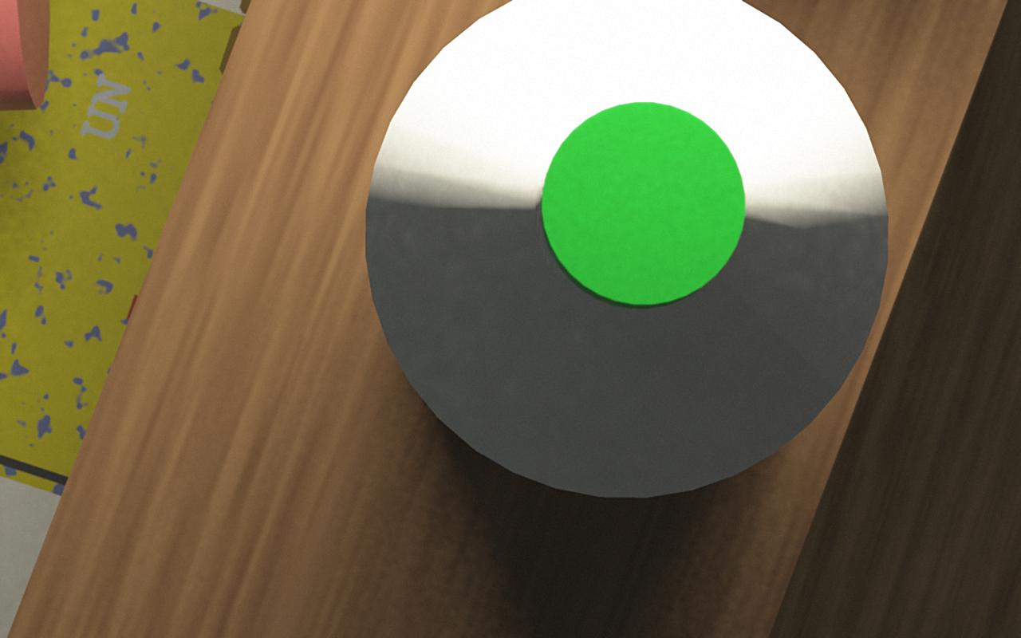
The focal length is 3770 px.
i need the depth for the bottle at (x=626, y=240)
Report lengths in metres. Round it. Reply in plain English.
The bottle at (x=626, y=240) has a depth from the camera of 0.55 m.
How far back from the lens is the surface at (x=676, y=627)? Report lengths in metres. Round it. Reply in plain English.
From the viewpoint of this photo, the surface at (x=676, y=627) is 0.86 m away.
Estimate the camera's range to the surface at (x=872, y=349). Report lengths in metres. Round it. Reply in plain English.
In camera coordinates, the surface at (x=872, y=349) has a depth of 0.86 m.
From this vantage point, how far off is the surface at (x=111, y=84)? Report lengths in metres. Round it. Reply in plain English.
Looking through the camera, the surface at (x=111, y=84) is about 1.25 m away.
